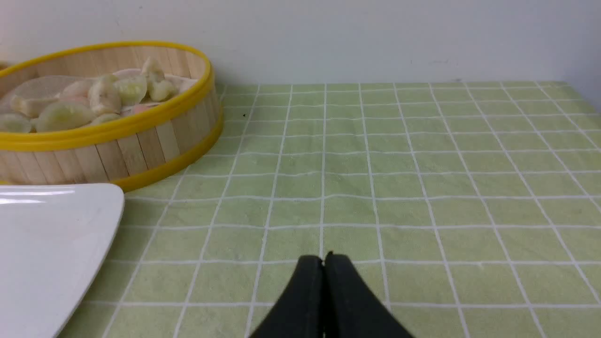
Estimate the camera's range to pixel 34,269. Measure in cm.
Pixel 34,269 sits about 32.8 cm away.

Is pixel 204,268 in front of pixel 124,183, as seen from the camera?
yes

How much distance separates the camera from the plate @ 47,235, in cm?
Somewhere near 35.9 cm.

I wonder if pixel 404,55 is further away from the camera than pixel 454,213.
yes

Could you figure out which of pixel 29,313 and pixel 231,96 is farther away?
Probably pixel 231,96.

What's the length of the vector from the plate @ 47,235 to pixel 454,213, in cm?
My estimate is 34.6 cm.

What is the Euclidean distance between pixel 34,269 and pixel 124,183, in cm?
10.9 cm or so.

